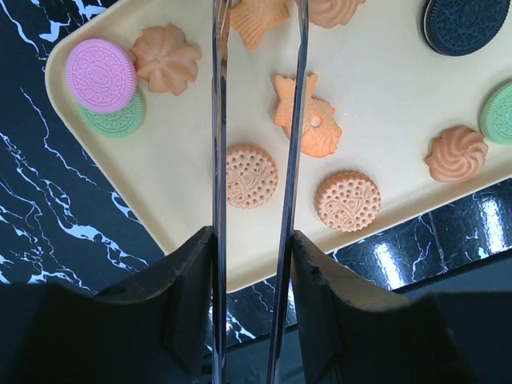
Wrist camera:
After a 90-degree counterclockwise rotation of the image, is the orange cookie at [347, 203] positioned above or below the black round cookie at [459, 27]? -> Below
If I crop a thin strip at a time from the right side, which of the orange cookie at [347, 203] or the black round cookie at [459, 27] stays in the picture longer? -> The orange cookie
